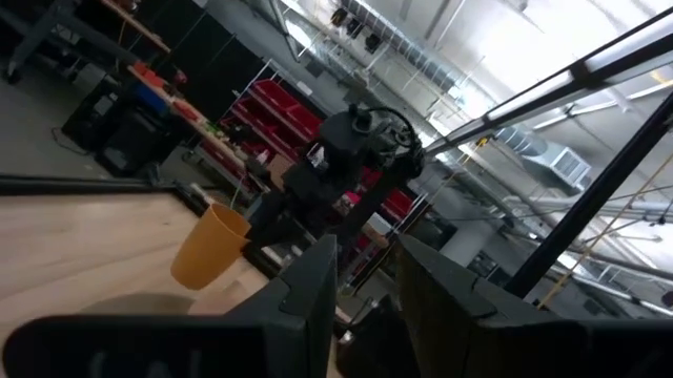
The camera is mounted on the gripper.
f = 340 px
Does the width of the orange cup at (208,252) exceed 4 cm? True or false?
True.
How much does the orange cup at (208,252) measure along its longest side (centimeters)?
Approx. 12 cm.
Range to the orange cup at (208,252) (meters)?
Approx. 0.43 m.
